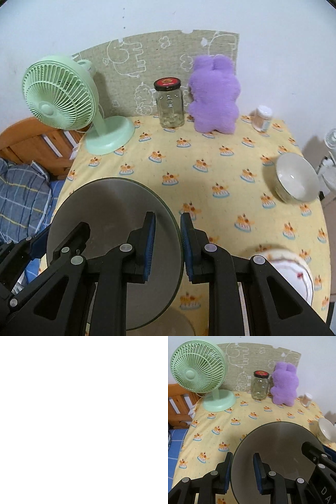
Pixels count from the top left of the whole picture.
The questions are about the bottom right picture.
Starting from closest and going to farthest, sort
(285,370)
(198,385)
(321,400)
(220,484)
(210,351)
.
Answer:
(220,484) < (210,351) < (198,385) < (285,370) < (321,400)

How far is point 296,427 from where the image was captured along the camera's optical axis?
121mm

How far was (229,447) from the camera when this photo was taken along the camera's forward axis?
303 millimetres

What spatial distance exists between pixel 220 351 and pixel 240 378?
277 mm

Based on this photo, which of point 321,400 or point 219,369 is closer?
point 219,369

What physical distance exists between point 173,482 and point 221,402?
39.1 centimetres

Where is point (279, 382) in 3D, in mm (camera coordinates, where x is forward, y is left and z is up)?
(414, -130, 177)

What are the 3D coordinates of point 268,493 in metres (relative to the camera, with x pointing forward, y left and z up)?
(0.061, -0.016, -0.059)

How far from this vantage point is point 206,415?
390mm

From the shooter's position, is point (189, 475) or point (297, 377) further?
point (297, 377)

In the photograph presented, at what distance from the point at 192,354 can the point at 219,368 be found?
0.095 meters

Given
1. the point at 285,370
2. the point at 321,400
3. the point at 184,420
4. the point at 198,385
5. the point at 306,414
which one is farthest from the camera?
the point at 184,420

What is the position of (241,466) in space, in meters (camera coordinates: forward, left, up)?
(0.097, 0.012, -0.052)

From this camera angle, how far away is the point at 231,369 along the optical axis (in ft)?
1.451

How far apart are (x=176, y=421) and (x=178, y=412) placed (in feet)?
0.407

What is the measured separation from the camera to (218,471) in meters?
0.074

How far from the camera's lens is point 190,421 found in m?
0.675

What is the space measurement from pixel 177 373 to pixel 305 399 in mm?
602

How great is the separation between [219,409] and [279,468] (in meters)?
0.359

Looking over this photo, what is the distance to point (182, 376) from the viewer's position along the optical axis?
0.744 ft

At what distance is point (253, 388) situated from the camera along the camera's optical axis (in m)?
0.449

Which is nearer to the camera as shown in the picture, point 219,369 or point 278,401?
point 219,369

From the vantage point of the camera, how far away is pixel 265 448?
0.126 metres
